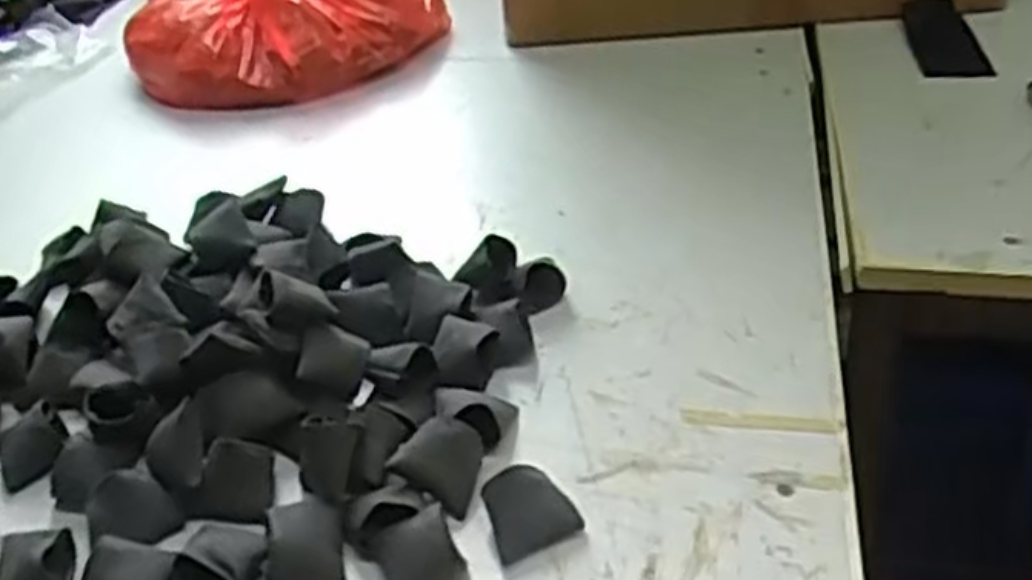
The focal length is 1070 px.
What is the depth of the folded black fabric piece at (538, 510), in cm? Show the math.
Edge pixels: (499, 560), (584, 520)
True span ≈ 4.4 cm
Apparent span = sqrt((584 - 499)^2 + (560 - 520)^2) = 94 px
Depth = focal length * true span / apparent span = 1070 * 4.4 / 94 = 50.1 cm
